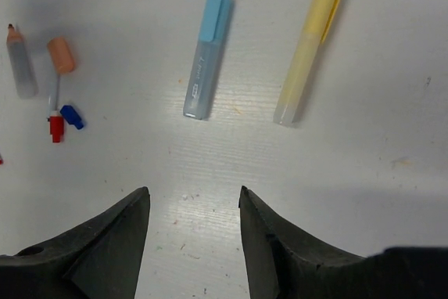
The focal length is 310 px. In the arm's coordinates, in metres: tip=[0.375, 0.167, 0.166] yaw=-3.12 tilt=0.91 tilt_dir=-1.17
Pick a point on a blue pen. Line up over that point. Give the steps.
Blue pen: at (214, 23)
Where the gripper would land: (271, 168)
Gap right in the picture ≈ -0.049 m
Gap up in the picture ≈ 0.134 m
Picture right, in the arm's axes = (cos(yaw), sin(yaw)) = (cos(-3.12), sin(-3.12)) = (-1.000, -0.022)
Picture up, in the arm's axes = (-sin(yaw), cos(yaw)) = (0.022, -1.000)
Move = gap right × picture right + gap up × picture up = -0.049 × (-1.000, -0.022) + 0.134 × (0.022, -1.000) = (0.052, -0.133) m
Goal = tip + move = (0.375, 0.167) + (0.052, -0.133) = (0.427, 0.034) m
Distance to move = √(0.052² + (-0.133)²) = 0.143 m
Lined up already (within 0.02 m)? 0.143 ≥ 0.02, so no
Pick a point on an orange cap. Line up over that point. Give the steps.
Orange cap: at (62, 60)
Where the gripper would land: (271, 168)
Gap right in the picture ≈ -0.244 m
Gap up in the picture ≈ 0.122 m
Picture right, in the arm's axes = (cos(yaw), sin(yaw)) = (cos(-3.12), sin(-3.12)) = (-1.000, -0.022)
Picture up, in the arm's axes = (-sin(yaw), cos(yaw)) = (0.022, -1.000)
Move = gap right × picture right + gap up × picture up = -0.244 × (-1.000, -0.022) + 0.122 × (0.022, -1.000) = (0.247, -0.117) m
Goal = tip + move = (0.375, 0.167) + (0.247, -0.117) = (0.622, 0.050) m
Distance to move = √(0.247² + (-0.117)²) = 0.273 m
Lined up already (within 0.02 m)? 0.273 ≥ 0.02, so no
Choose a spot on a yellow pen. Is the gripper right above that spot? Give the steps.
Yellow pen: at (325, 0)
Where the gripper would land: (271, 168)
Gap right in the picture ≈ 0.047 m
Gap up in the picture ≈ 0.137 m
Picture right, in the arm's axes = (cos(yaw), sin(yaw)) = (cos(-3.12), sin(-3.12)) = (-1.000, -0.022)
Picture up, in the arm's axes = (-sin(yaw), cos(yaw)) = (0.022, -1.000)
Move = gap right × picture right + gap up × picture up = 0.047 × (-1.000, -0.022) + 0.137 × (0.022, -1.000) = (-0.044, -0.138) m
Goal = tip + move = (0.375, 0.167) + (-0.044, -0.138) = (0.331, 0.029) m
Distance to move = √((-0.044)² + (-0.138)²) = 0.145 m
Lined up (within 0.02 m)? 0.145 ≥ 0.02, so no
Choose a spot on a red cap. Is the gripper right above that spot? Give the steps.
Red cap: at (55, 120)
Where the gripper would land: (271, 168)
Gap right in the picture ≈ -0.269 m
Gap up in the picture ≈ 0.053 m
Picture right, in the arm's axes = (cos(yaw), sin(yaw)) = (cos(-3.12), sin(-3.12)) = (-1.000, -0.022)
Picture up, in the arm's axes = (-sin(yaw), cos(yaw)) = (0.022, -1.000)
Move = gap right × picture right + gap up × picture up = -0.269 × (-1.000, -0.022) + 0.053 × (0.022, -1.000) = (0.270, -0.047) m
Goal = tip + move = (0.375, 0.167) + (0.270, -0.047) = (0.645, 0.120) m
Distance to move = √(0.270² + (-0.047)²) = 0.274 m
Lined up (within 0.02 m)? 0.274 ≥ 0.02, so no
